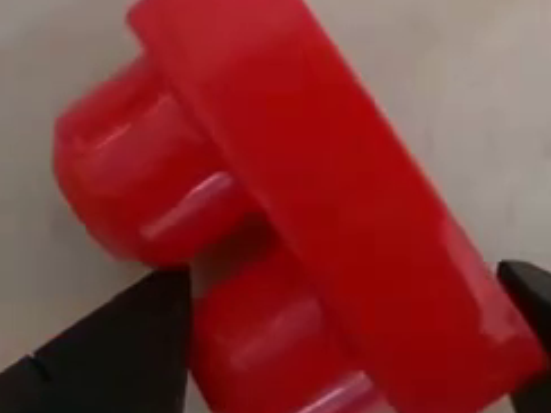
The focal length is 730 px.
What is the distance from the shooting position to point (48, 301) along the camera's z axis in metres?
0.114

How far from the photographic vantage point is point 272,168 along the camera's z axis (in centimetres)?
8.5

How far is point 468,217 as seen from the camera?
119mm

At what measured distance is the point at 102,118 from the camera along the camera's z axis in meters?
0.096

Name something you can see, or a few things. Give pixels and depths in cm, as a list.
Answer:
- red brick [301, 208]: 8.6 cm
- stud [220, 330]: 9.6 cm

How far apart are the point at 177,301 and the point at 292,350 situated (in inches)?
0.63

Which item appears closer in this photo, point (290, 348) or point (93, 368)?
point (93, 368)

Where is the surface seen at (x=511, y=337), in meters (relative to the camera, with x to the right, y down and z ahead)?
(0.028, 0.015, 0.086)

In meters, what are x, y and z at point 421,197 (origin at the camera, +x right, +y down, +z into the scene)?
(0.017, -0.001, 0.085)

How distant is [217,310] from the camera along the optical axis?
3.85 inches

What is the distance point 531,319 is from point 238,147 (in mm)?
43

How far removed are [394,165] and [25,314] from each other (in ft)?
0.208

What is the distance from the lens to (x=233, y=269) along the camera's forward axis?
0.361ft

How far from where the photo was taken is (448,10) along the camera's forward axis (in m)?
0.120

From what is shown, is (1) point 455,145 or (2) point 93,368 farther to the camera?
(1) point 455,145

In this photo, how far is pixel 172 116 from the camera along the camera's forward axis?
0.094 m

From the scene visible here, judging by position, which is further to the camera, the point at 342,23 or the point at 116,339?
the point at 342,23
